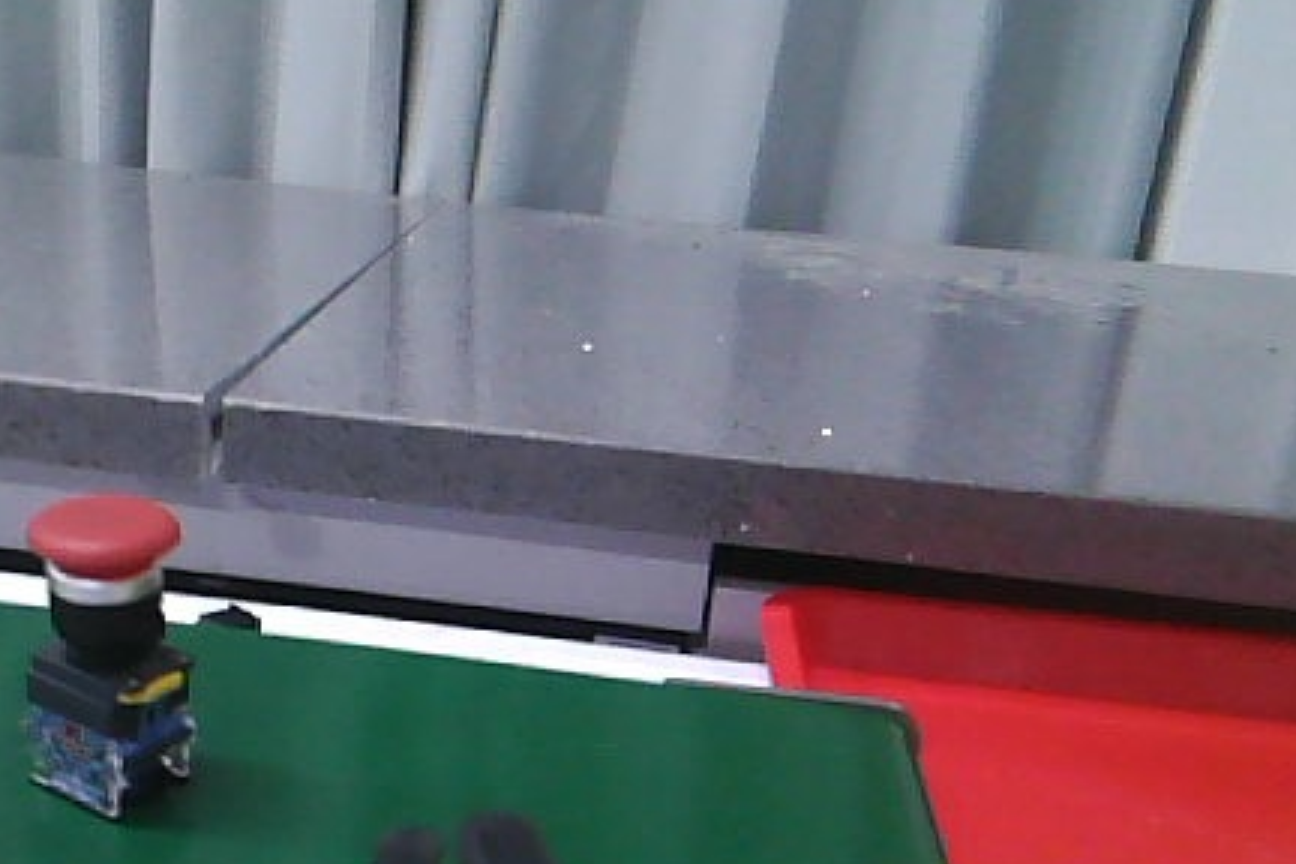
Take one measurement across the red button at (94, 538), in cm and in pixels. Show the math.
Actual size ~ 3.7 cm
Endpoints: (31, 538), (181, 538)
Size in pixels = 181 - 31 = 150 px
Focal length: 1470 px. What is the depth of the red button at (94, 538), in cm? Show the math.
Distance = focal length * actual size / size in pixels = 1470 * 3.7 / 150 = 36.3 cm
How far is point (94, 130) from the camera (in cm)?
123.0
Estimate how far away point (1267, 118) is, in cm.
109.5
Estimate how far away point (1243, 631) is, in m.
0.62
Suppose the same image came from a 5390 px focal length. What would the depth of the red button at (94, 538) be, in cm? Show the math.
Distance = focal length * actual size / size in pixels = 5390 * 3.7 / 150 = 133.0 cm
